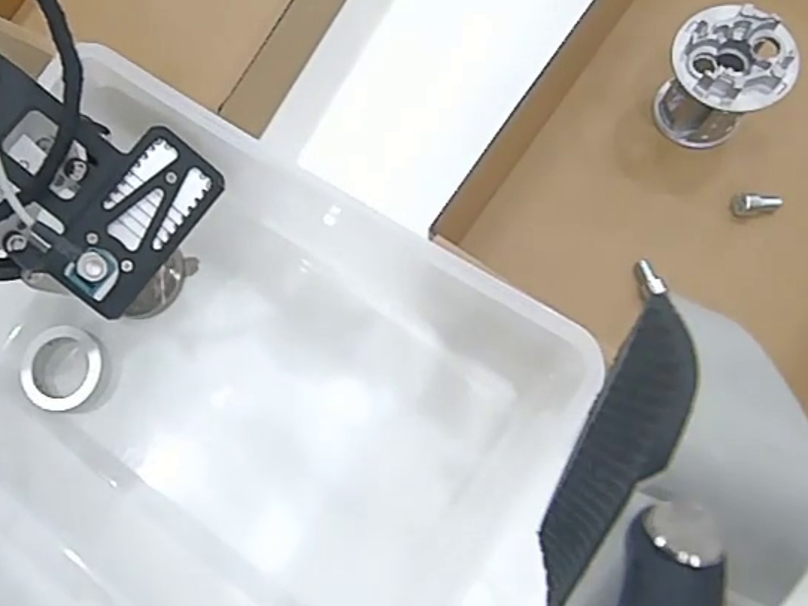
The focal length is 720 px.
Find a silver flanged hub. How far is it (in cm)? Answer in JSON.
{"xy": [732, 58], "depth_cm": 34.3}
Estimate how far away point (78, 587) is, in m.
0.39
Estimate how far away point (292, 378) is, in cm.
39.8
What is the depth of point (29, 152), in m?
0.26
